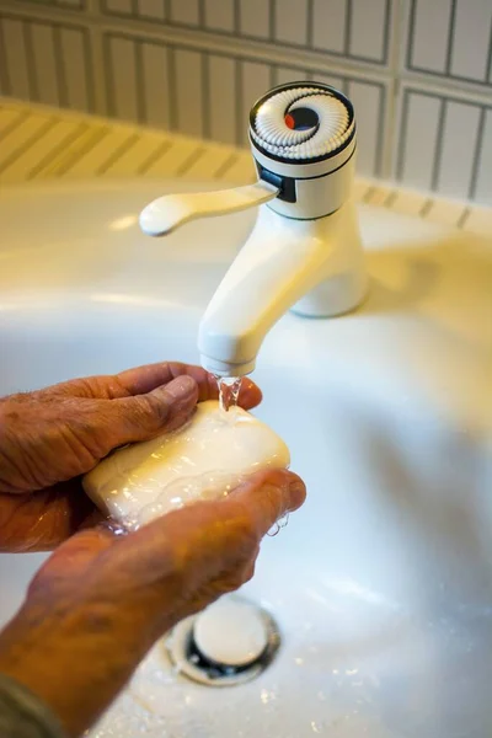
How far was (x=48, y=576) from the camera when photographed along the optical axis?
1.44 ft

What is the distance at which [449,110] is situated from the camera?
2.21 ft

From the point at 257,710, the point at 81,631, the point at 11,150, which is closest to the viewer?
the point at 81,631

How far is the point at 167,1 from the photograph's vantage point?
729 mm

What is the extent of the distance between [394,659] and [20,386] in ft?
0.96

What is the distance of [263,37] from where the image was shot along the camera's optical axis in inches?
28.0

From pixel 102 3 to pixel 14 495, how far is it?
40 cm

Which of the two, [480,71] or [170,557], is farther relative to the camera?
[480,71]

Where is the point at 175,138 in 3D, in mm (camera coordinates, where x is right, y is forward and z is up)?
(-56, 795, 183)

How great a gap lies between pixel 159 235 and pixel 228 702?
0.30 m

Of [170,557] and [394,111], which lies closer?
[170,557]

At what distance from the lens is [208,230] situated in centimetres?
66

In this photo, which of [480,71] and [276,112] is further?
[480,71]

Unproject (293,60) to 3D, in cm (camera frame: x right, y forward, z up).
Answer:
(3, 71, 22)

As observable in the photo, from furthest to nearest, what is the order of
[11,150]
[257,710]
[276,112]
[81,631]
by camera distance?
[11,150], [257,710], [276,112], [81,631]

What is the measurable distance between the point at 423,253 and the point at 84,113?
1.11 feet

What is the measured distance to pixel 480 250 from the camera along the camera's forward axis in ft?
2.06

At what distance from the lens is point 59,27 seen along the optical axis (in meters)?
0.78

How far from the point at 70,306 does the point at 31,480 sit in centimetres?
13

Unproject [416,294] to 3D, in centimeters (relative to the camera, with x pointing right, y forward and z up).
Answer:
(10, 61, 5)

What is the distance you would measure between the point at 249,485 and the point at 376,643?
18 centimetres

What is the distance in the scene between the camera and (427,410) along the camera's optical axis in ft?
1.81

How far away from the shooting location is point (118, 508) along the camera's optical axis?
510mm
